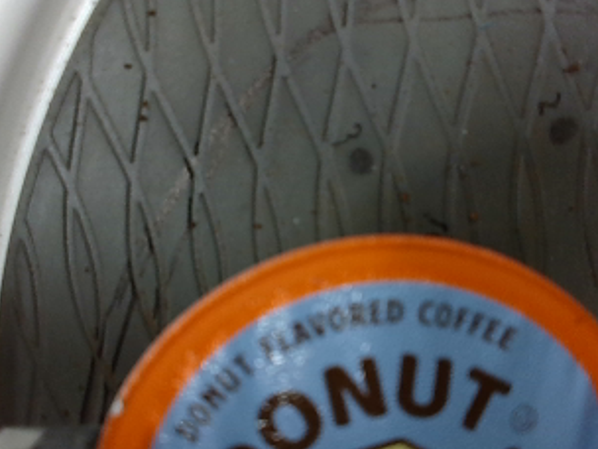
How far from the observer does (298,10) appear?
9.0cm

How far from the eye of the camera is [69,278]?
0.318 feet

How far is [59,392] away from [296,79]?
6.3cm

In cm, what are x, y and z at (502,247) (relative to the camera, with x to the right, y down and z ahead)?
(3.1, 0.3, 9.3)

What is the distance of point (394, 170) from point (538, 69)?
0.084 feet

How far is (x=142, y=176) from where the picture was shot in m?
0.09

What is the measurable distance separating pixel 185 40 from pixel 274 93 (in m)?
0.01

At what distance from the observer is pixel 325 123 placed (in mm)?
92

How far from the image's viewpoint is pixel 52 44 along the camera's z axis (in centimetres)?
8.9

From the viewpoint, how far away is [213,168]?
0.307ft

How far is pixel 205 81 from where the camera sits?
0.09m

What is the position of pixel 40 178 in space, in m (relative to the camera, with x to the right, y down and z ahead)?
(-0.040, -0.007, 0.095)

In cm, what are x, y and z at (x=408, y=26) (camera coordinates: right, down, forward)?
(1.6, -2.9, 9.0)

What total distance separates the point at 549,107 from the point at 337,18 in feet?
0.11

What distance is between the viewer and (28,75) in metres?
0.09

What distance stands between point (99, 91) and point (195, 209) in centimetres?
2.3

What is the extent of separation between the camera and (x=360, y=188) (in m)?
0.09
